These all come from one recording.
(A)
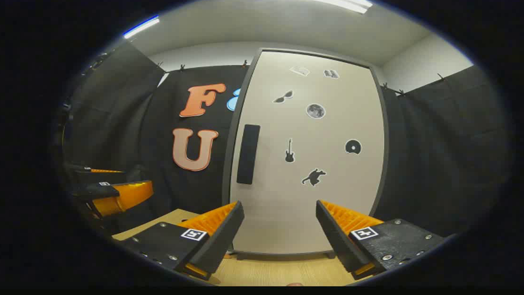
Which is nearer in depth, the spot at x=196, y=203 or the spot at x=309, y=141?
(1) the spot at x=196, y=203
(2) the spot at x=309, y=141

(2)

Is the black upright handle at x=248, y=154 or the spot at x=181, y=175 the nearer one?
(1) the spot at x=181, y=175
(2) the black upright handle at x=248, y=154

(2)

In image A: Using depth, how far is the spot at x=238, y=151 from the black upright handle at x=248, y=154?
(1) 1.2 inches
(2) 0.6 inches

(1)

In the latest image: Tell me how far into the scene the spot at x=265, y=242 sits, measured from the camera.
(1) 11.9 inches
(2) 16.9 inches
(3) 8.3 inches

(1)

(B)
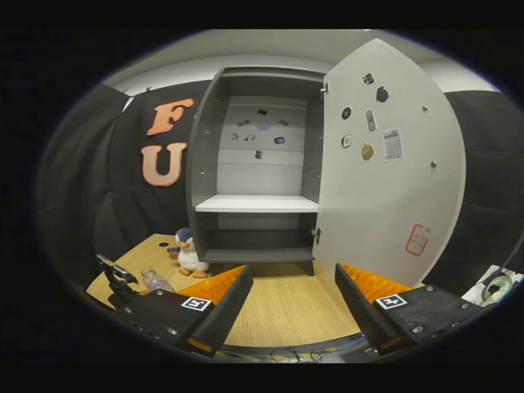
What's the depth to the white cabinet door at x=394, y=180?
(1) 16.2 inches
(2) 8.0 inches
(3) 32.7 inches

(2)

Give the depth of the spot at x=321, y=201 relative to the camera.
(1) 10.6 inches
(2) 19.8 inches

(2)

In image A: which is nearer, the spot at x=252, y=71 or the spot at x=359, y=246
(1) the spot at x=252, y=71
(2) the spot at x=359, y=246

(2)

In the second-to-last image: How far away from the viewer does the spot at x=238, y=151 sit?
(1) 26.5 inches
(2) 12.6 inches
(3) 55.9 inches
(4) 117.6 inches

(2)

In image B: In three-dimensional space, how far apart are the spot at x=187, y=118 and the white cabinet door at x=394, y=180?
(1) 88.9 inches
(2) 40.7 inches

(2)

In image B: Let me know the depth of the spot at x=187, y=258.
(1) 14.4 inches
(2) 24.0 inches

(2)

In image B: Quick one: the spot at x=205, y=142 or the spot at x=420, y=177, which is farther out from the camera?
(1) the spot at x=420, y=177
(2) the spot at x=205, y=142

(2)

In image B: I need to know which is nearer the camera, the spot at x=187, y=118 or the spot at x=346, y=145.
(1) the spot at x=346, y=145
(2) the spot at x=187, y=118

(1)

